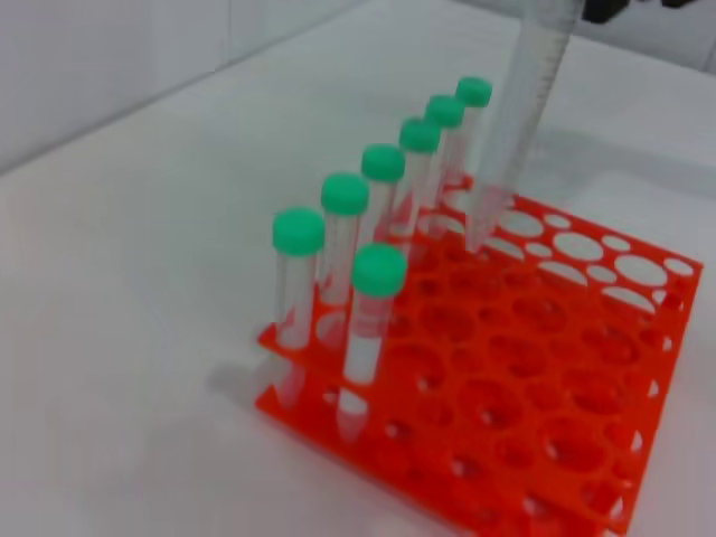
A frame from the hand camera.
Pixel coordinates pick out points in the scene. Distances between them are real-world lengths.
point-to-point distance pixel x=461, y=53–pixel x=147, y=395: 0.545 m
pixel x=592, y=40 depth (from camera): 0.837 m
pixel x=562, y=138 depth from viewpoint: 0.605 m
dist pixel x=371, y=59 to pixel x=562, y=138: 0.208 m
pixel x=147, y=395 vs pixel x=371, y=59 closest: Pixel x=147, y=395
